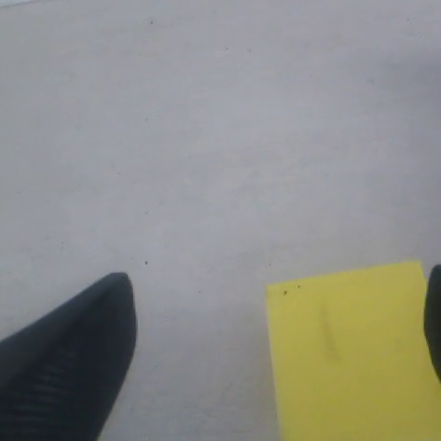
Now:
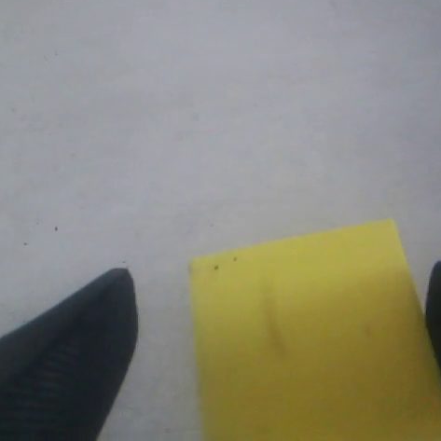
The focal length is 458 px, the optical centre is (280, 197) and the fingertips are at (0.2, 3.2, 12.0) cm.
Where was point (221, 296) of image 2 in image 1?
[289, 315]
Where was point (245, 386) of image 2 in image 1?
[309, 383]
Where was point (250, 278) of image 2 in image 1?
[311, 302]
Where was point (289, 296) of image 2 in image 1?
[341, 316]
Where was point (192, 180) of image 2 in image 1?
[256, 225]
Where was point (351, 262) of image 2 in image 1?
[387, 292]
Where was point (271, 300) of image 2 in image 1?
[328, 319]
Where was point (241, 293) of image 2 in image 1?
[305, 313]
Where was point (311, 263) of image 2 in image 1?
[357, 292]
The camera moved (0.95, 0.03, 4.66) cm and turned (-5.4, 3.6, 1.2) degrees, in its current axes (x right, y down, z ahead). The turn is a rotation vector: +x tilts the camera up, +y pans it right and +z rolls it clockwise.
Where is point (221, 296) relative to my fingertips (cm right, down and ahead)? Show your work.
In image 1: (289, 315)
Lens distortion: small
With the camera's turn undone = (289, 315) rotated by (5.4, -3.6, -1.2) degrees = (262, 270)
Parallax in x = 262 - 221 = 41 px
Pixels from centre = 262 - 280 = -18 px
Depth = (focal length * move right - pixels from centre * move ahead) / parallax = (458 * 0.95 - (-18) * 4.66) / 41 = (435.1 - (-83.88)) / 41 = 518.98 / 41 = 12.7 cm
Right of the camera = (x - centre x) * depth / focal length = (221 - 280) * 12.7 / 458 = -1.6 cm
Down from the camera = (y - centre y) * depth / focal length = (296 - 197) * 12.7 / 458 = 2.7 cm
Offset = (right, down, depth) - fingertips = (-1.6, 2.7, 12.7) - (0.2, 3.2, 12.0) = (-1.8, -0.5, 0.7) cm
If I closed now, would that point be between the fingertips? maybe
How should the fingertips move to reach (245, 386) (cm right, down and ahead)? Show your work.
In image 1: (309, 383)
Lens distortion: small
With the camera's turn undone = (309, 383) rotated by (5.4, -3.6, -1.2) degrees = (283, 334)
Parallax in y = 334 - 386 = -52 px
Pixels from centre = 334 - 197 = 137 px
Depth = (focal length * move down - pixels from centre * move ahead) / parallax = (458 * 0.03 - 137 * 4.66) / (-52) = (13.74 - 638.42) / (-52) = -624.68 / (-52) = 12.0 cm
Right of the camera = (x - centre x) * depth / focal length = (245 - 280) * 12.0 / 458 = -0.9 cm
Down from the camera = (y - centre y) * depth / focal length = (386 - 197) * 12.0 / 458 = 5.0 cm
Offset = (right, down, depth) - fingertips = (-0.9, 5.0, 12.0) - (0.2, 3.2, 12.0) = (-1.1, 1.8, 0.0) cm
If I closed now, would that point be between the fingertips? maybe
